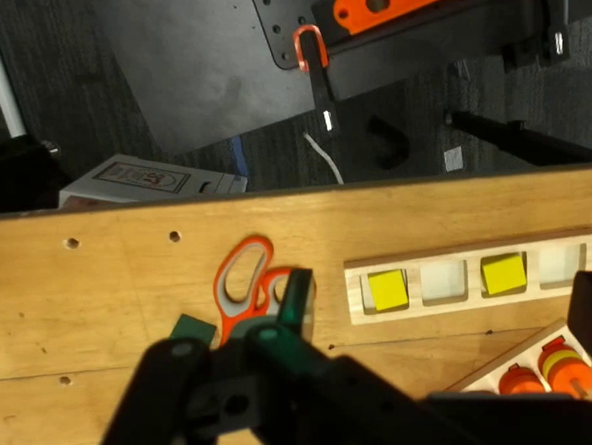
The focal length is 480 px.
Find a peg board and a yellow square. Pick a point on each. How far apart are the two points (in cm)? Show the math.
Peg board: pixel (583, 237), depth ≈ 39.4 cm
Yellow square: pixel (387, 288), depth ≈ 39.9 cm
Difference across the image ≈ 16.5 cm
Depth difference = 39.9 - 39.4 = 0.5 cm
Total distance = √(difference across the image² + depth difference²) = √(16.5² + 0.5²) = 16.5 cm
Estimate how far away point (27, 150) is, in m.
1.17
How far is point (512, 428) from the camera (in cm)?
8.8
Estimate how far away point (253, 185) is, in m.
1.29
